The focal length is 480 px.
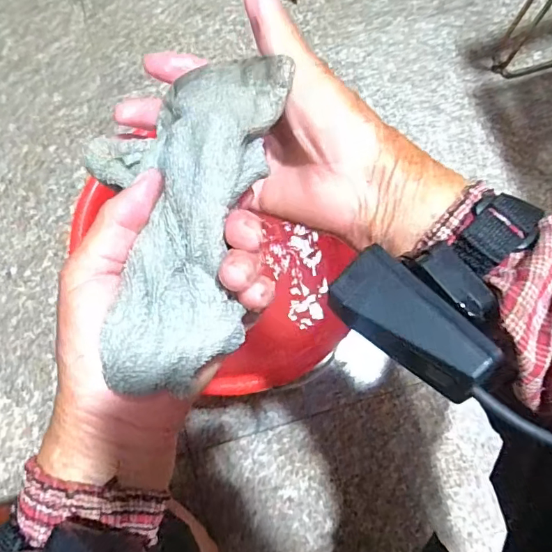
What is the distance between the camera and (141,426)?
0.207 meters

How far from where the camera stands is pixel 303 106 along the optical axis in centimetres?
22.7

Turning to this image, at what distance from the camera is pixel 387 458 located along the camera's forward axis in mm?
694

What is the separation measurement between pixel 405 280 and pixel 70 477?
161mm

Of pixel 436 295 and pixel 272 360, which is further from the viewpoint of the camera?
pixel 272 360

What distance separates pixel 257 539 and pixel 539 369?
1.940ft

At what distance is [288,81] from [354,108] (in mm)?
33

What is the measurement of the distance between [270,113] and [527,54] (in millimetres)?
795

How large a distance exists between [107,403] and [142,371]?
44 millimetres

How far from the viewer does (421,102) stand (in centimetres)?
81.5

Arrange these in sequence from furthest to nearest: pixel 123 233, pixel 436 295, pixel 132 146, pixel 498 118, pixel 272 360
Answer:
pixel 498 118 > pixel 272 360 > pixel 132 146 > pixel 123 233 > pixel 436 295

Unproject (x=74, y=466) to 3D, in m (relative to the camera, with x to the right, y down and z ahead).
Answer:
(-0.084, 0.079, 0.197)

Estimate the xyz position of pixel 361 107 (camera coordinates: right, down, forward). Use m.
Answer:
(0.041, -0.080, 0.227)

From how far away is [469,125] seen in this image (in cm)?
81.0

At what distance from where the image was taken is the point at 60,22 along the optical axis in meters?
0.857

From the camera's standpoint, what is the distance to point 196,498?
0.673 metres

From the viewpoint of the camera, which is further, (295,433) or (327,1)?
(327,1)

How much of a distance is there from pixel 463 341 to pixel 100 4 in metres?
0.941

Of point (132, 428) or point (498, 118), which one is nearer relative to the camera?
point (132, 428)

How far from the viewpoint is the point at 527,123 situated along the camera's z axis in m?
0.802

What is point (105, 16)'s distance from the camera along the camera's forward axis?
859 millimetres

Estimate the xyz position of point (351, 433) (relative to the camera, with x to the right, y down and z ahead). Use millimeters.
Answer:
(111, 230, 697)

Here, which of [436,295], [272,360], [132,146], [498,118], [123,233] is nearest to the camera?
[436,295]
